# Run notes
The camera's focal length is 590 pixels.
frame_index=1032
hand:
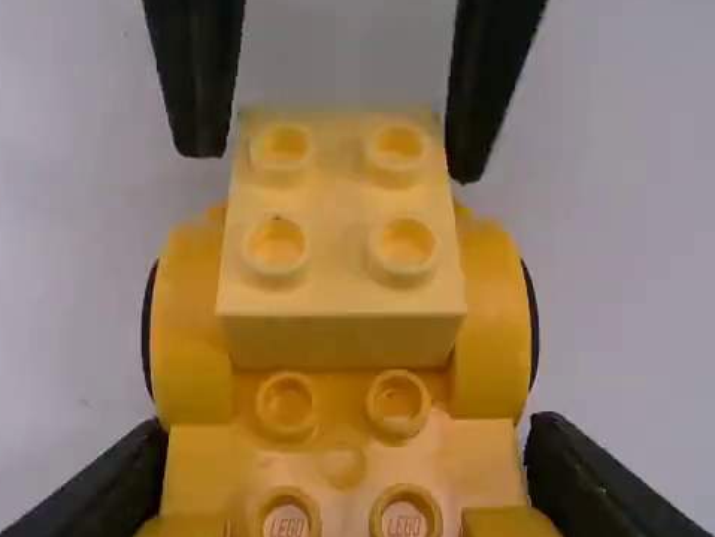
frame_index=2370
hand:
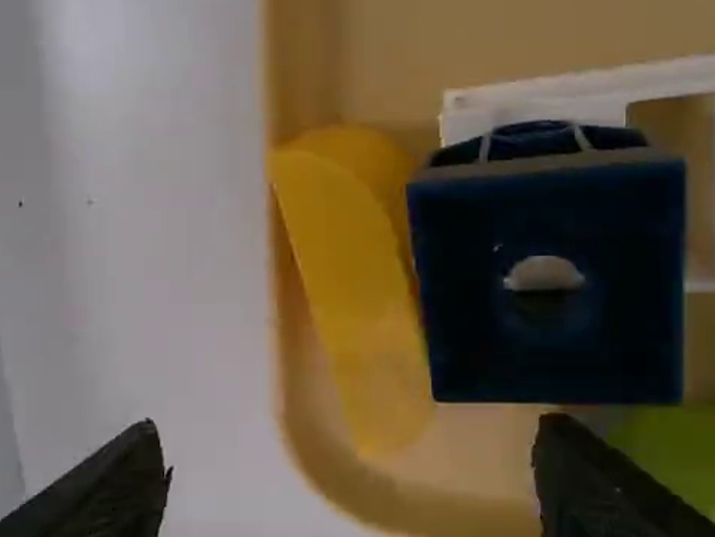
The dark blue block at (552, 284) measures 4.2 cm across.
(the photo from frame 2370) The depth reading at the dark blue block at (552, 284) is 9.7 cm.
